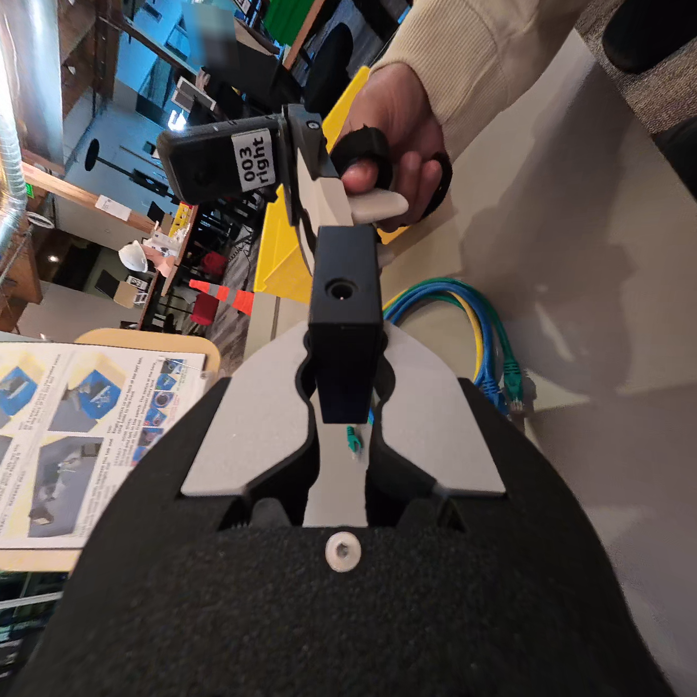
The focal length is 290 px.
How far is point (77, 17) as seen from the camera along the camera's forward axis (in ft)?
14.63

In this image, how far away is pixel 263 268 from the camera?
20.31 inches

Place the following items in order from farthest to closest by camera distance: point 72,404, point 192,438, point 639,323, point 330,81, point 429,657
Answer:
point 330,81 → point 72,404 → point 639,323 → point 192,438 → point 429,657

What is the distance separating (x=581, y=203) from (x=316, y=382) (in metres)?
0.26

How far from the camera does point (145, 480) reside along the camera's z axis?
0.209 ft

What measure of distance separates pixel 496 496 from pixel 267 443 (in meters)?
0.05

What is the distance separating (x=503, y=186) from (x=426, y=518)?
0.33m

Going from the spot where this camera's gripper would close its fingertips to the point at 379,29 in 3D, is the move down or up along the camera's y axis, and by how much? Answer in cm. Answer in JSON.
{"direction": "up", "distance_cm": 140.7}

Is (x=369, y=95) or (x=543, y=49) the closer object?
(x=369, y=95)

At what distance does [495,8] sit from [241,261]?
4.26 m

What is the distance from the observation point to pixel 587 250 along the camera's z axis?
21.6 cm

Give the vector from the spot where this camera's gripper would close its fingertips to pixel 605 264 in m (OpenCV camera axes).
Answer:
(0.182, -0.049, 0.062)

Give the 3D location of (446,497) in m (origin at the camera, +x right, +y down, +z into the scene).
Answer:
(0.021, 0.032, 0.062)

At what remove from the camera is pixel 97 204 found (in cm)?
476.1

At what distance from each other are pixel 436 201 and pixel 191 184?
0.589 ft

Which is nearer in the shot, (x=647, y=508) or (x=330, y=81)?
(x=647, y=508)

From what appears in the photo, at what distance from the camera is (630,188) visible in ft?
0.68

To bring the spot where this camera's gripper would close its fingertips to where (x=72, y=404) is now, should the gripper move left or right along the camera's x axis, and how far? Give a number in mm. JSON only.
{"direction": "left", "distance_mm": 419}

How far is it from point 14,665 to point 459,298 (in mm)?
2090

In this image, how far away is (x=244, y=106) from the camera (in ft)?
10.00

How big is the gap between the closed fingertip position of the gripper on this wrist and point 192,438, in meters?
0.09

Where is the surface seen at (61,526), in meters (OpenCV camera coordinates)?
(-0.381, 0.236, 0.388)

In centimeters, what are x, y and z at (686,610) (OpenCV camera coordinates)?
(16.3, 12.6, 14.1)

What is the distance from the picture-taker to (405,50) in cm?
19.3

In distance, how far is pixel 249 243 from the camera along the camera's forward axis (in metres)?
3.88

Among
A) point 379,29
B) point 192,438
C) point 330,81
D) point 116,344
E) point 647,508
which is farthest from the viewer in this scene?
point 330,81

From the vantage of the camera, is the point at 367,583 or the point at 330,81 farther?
the point at 330,81
